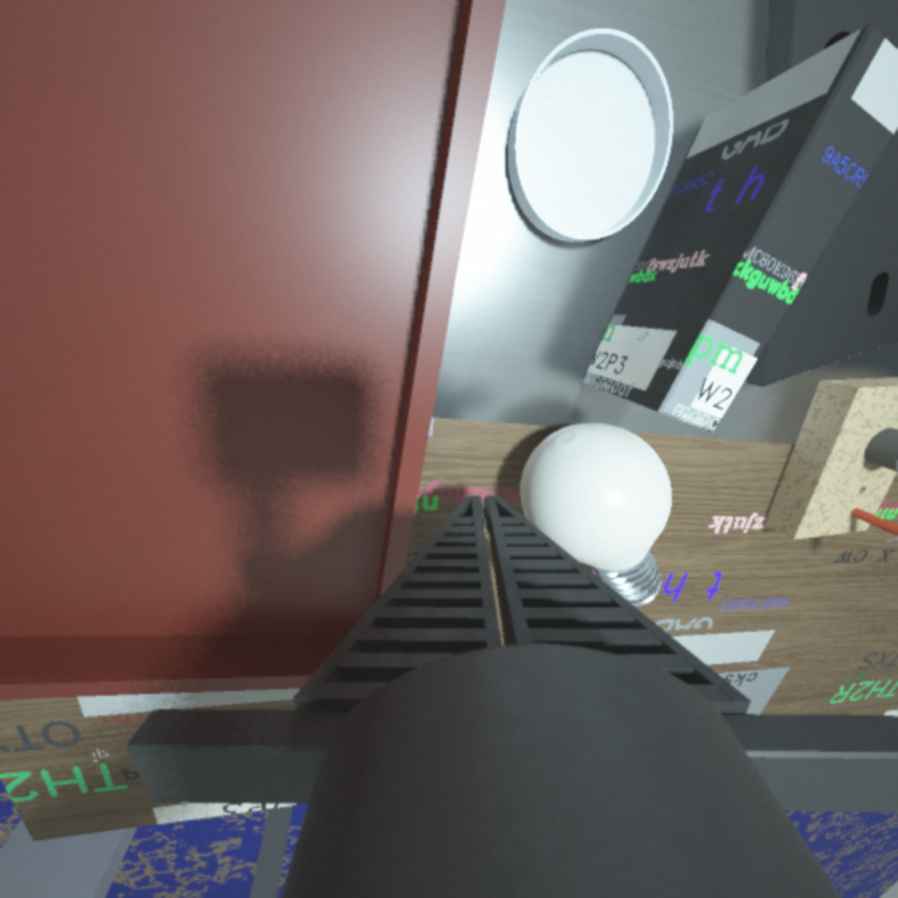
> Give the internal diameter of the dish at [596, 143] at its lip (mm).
52 mm
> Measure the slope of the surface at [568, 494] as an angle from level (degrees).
53 degrees
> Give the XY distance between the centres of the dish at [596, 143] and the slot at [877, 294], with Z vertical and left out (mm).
148 mm
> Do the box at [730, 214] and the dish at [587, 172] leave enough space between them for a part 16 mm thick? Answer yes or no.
no
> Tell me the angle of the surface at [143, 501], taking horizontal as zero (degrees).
0 degrees
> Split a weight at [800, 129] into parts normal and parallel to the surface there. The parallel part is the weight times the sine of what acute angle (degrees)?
90 degrees
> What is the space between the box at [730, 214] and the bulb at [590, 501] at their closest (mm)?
11 mm
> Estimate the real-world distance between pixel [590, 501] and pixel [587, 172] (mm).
113 mm
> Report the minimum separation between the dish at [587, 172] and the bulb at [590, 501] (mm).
65 mm
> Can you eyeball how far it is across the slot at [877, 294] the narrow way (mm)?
9 mm
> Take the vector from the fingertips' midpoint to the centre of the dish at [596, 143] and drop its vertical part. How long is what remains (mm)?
123 mm
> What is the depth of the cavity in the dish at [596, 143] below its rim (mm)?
7 mm
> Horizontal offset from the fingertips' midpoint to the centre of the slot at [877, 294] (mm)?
194 mm
